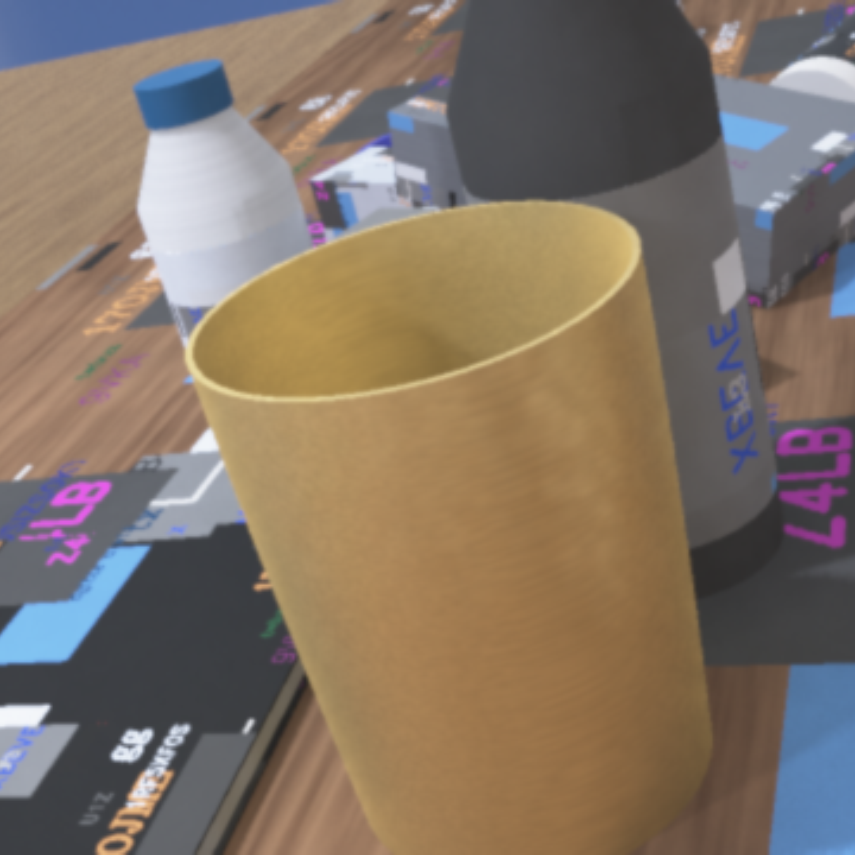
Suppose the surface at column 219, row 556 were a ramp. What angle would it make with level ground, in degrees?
0

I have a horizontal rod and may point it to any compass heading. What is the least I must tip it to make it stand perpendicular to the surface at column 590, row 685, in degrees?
3

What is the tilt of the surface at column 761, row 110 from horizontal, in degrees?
12

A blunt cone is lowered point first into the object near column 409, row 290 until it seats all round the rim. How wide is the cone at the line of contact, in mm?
85

